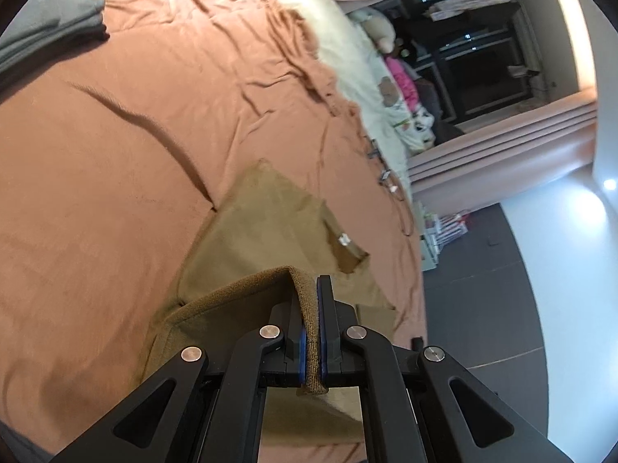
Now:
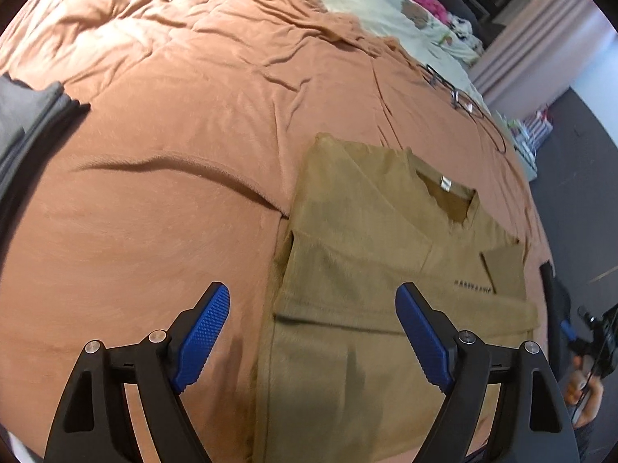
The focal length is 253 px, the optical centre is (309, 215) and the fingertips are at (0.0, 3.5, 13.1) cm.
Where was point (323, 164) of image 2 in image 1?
[256, 182]
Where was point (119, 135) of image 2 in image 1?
[119, 79]
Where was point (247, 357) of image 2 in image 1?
[153, 304]
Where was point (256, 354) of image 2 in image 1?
[160, 305]
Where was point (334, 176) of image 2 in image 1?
[260, 195]
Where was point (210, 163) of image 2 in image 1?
[178, 142]
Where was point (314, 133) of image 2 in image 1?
[259, 156]
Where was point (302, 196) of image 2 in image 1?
[233, 198]
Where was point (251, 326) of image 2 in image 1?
[163, 281]
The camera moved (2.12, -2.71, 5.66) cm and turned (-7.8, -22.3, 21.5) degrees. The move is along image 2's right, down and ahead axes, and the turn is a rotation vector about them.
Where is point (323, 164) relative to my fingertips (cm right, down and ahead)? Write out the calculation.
Match in image 1: (256, 182)
Lens distortion: too large to triangulate
Depth: about 27.9 cm
Right of the camera: about 1.5 cm
Down from the camera: about -5.8 cm
Offset = (right, down, depth) - fingertips = (1.5, -5.8, 27.9) - (0.0, 3.5, 13.1) = (1.5, -9.3, 14.8) cm
Between the fingers? no
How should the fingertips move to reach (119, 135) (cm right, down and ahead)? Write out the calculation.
Match in image 1: (119, 79)
Lens distortion: too large to triangulate
Depth: about 19.8 cm
Right of the camera: about -19.9 cm
Down from the camera: about -8.4 cm
Offset = (right, down, depth) - fingertips = (-19.9, -8.4, 19.8) - (0.0, 3.5, 13.1) = (-19.9, -11.9, 6.7) cm
Between the fingers? no
